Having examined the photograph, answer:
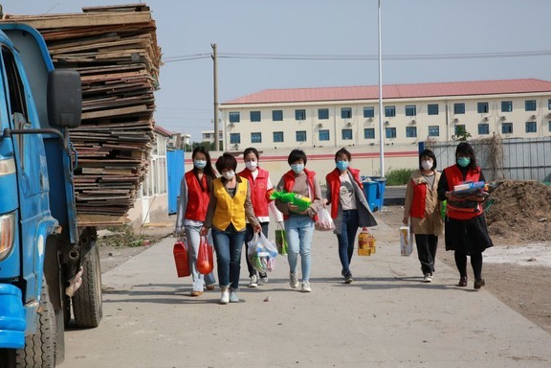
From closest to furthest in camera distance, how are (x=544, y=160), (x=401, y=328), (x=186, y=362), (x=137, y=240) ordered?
(x=186, y=362) < (x=401, y=328) < (x=137, y=240) < (x=544, y=160)

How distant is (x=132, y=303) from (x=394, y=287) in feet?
11.4

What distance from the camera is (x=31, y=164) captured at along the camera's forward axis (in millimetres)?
5626

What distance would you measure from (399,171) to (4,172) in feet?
197

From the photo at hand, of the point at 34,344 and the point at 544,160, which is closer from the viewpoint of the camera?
the point at 34,344

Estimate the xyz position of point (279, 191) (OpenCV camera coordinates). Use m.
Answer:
(0.06, 0.10, 11.37)

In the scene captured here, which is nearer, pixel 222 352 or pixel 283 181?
pixel 222 352

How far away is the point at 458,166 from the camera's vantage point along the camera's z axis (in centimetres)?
1131

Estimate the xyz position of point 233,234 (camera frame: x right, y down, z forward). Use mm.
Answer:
(-507, 612, 10300)

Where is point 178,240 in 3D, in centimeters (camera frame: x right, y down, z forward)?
(-127, 73, 1109)

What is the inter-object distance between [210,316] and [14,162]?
462cm

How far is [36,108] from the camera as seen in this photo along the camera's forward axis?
7133 mm

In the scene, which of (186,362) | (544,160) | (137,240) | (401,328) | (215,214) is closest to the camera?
(186,362)

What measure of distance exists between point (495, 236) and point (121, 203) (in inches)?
484

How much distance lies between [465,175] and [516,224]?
27.9 feet

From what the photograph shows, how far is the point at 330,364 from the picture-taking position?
693cm

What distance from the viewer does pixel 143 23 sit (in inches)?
326

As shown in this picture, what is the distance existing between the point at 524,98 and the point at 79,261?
76.6 metres

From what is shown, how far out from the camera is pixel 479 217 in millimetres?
11118

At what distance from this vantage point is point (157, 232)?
883 inches

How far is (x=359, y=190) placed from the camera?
38.8 feet

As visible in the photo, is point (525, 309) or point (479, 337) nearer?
point (479, 337)

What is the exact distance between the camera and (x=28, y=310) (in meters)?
5.00
